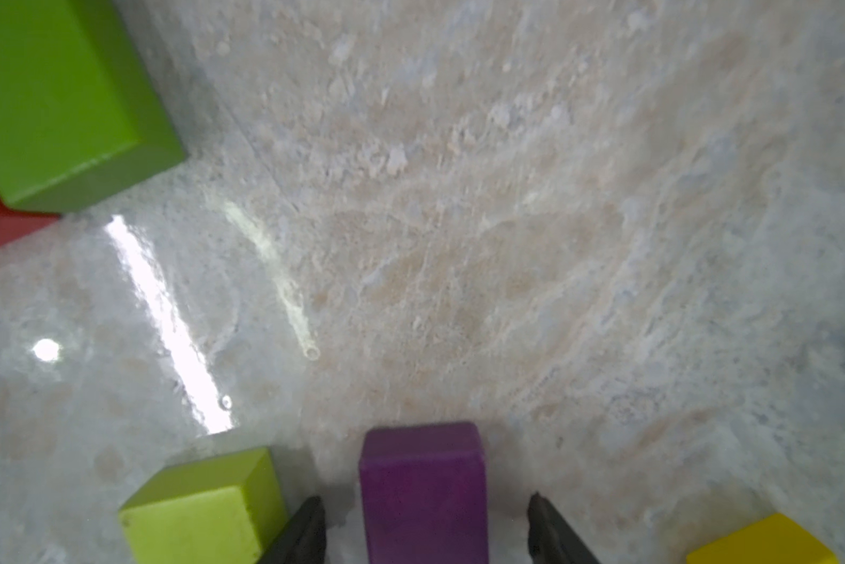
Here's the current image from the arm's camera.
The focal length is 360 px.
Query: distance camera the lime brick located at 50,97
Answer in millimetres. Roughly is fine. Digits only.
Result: 64
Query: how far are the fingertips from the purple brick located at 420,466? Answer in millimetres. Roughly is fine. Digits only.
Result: 25
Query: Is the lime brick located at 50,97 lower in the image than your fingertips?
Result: no
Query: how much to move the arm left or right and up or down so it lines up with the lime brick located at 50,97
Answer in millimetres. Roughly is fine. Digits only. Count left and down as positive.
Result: +69, -91
